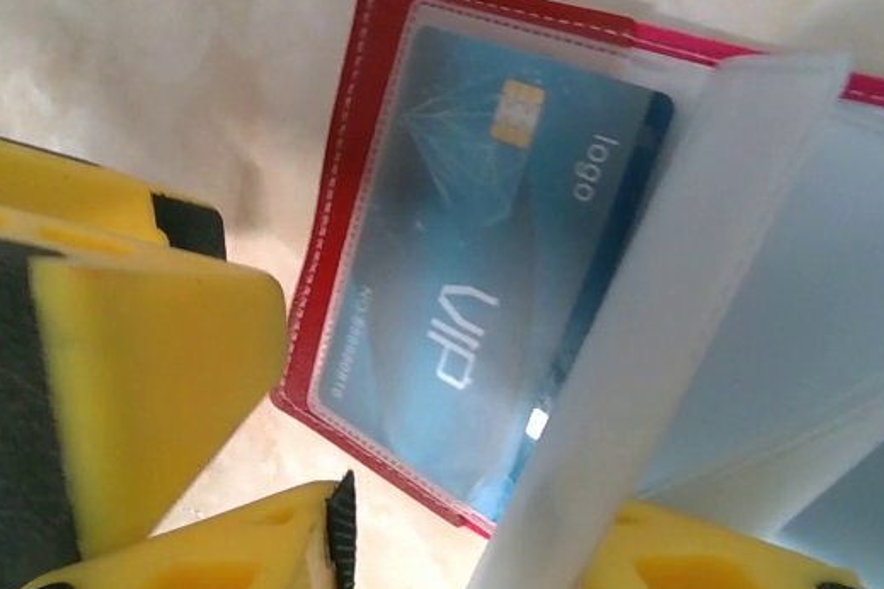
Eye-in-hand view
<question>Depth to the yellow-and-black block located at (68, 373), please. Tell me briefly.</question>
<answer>Maybe 6.5 cm.</answer>
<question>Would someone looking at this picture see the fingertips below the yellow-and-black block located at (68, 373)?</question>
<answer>Yes.</answer>
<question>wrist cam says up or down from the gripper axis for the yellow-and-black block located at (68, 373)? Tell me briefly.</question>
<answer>Needs to go up.</answer>
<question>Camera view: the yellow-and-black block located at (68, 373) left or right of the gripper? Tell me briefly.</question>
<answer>Left, judging by the image.</answer>
